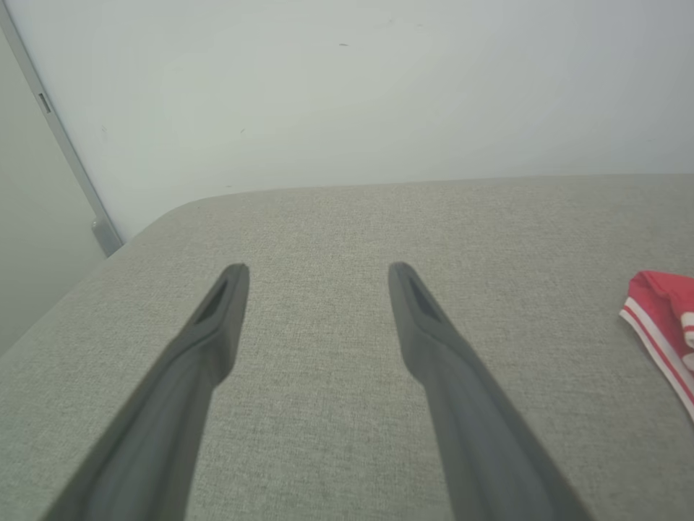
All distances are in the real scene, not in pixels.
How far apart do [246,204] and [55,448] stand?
33.9 cm

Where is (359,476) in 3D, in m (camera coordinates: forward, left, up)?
(0.181, -0.006, -0.109)

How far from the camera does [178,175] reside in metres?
0.743

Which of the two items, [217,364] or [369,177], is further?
[369,177]

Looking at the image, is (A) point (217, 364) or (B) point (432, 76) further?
(B) point (432, 76)

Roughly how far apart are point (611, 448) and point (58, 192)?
3.128ft

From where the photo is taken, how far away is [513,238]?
31.8 cm

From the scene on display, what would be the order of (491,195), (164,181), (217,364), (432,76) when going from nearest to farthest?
(217,364), (491,195), (432,76), (164,181)

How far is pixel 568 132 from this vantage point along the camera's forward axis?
57.7 cm

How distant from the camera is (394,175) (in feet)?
2.170

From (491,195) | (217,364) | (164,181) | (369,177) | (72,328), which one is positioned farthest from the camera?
(164,181)

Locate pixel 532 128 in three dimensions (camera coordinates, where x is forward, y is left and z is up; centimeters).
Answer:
(58.2, -30.5, 21.8)

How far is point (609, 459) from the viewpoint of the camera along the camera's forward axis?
17.4cm

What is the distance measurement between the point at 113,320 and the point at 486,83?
1.951 feet

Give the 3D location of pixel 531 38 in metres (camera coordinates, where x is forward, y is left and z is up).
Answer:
(0.508, -0.271, 0.325)

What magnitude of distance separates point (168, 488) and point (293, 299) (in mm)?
229

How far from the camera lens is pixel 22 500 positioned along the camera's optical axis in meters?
0.189

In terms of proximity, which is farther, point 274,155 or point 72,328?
point 274,155

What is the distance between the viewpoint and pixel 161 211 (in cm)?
81.3

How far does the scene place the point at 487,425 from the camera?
0.062 meters

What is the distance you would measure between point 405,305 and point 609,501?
16.1 centimetres

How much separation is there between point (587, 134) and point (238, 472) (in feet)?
2.208

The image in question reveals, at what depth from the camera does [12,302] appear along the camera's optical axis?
2.068 ft
